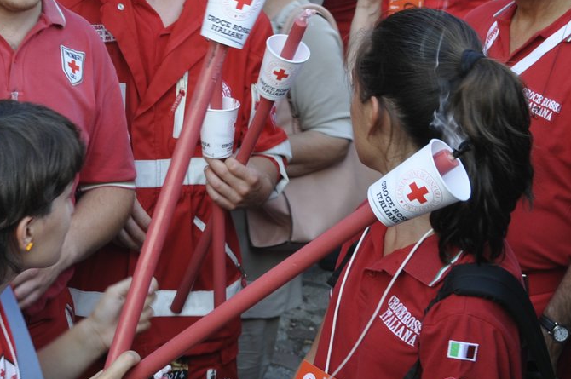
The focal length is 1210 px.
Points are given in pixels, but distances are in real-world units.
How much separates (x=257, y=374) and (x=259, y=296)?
1925 mm

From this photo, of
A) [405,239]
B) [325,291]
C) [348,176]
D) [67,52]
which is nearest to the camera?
[405,239]

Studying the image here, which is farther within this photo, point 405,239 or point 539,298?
point 539,298

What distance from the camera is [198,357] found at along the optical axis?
3354 millimetres

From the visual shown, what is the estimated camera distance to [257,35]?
3.31m

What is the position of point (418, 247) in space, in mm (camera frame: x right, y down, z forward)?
(250, 109, 2341)

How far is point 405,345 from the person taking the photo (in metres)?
2.28

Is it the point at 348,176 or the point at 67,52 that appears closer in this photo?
the point at 67,52

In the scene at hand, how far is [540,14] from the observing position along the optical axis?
337 cm

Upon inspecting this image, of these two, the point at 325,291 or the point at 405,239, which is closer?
the point at 405,239

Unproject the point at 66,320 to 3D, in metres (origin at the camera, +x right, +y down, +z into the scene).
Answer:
(-0.56, 0.34, 3.10)

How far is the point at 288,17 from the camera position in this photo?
3.52m

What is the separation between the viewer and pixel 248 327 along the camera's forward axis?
3.55m

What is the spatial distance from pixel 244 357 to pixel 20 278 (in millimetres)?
952

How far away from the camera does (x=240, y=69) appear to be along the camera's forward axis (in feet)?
10.8

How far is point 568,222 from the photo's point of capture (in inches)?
125

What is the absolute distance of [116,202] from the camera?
9.98ft

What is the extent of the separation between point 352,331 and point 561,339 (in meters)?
0.86

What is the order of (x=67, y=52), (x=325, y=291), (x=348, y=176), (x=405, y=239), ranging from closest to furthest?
1. (x=405, y=239)
2. (x=67, y=52)
3. (x=348, y=176)
4. (x=325, y=291)

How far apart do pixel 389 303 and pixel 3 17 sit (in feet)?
4.20

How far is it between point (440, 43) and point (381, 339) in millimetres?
572

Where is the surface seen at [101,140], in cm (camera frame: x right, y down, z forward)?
(-47, -12, 305)

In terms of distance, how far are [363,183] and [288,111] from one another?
1.09ft
